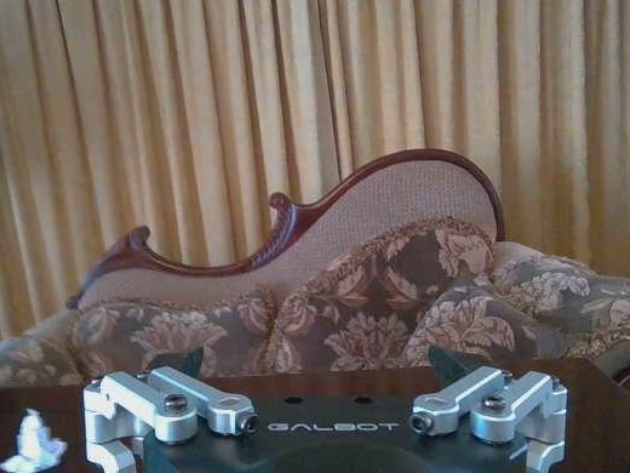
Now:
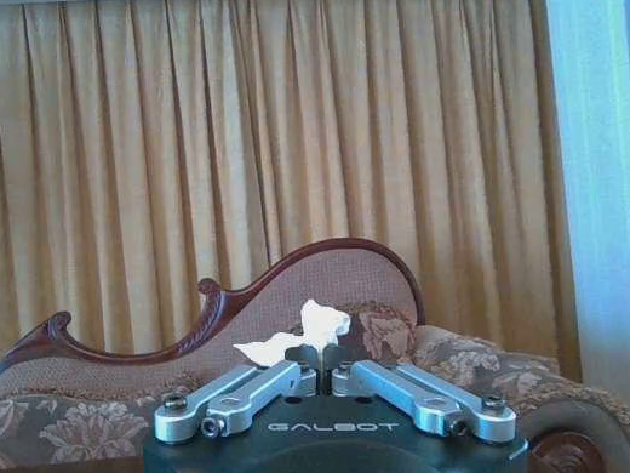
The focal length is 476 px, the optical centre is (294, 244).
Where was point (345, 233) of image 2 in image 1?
[421, 143]
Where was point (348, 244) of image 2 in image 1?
[424, 155]
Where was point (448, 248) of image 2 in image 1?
[535, 156]
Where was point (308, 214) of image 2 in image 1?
[381, 121]
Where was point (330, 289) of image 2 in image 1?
[404, 203]
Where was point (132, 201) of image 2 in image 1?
[200, 113]
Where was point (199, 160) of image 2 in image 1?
[266, 67]
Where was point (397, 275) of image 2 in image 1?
[477, 188]
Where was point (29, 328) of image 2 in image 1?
[113, 240]
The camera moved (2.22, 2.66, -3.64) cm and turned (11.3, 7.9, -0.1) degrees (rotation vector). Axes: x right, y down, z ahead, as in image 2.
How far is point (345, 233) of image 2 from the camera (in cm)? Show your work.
Same point in image 1: (421, 143)
Lens distortion: small
Corrected for the turn = (421, 143) rotated by (-11.3, -7.9, 0.1) degrees = (351, 240)
Disparity in y = 240 - 233 = 7 px, too small to triangulate
Depth by eye: about 236.1 cm
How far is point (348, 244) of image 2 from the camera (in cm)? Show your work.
Same point in image 1: (424, 155)
Lens distortion: small
Corrected for the turn = (424, 155) rotated by (-11.3, -7.9, 0.1) degrees = (354, 251)
Disparity in y = 251 - 244 = 7 px, too small to triangulate
Depth by eye: about 182.7 cm
